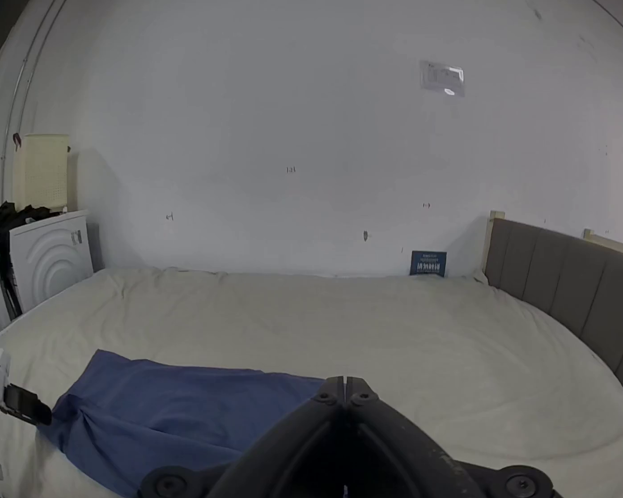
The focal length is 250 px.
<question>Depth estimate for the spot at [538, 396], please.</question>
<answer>29.3 cm</answer>
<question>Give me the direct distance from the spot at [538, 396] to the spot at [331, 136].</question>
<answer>113.5 cm</answer>
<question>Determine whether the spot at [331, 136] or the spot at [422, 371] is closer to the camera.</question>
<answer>The spot at [422, 371]</answer>
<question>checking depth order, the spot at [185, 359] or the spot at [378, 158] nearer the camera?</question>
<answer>The spot at [185, 359]</answer>
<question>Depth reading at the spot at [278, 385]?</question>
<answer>41.3 cm</answer>
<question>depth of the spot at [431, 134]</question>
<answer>99.1 cm</answer>
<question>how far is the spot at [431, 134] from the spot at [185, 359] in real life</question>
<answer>122.4 cm</answer>
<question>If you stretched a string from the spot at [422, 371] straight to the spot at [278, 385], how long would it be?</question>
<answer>29.2 cm</answer>
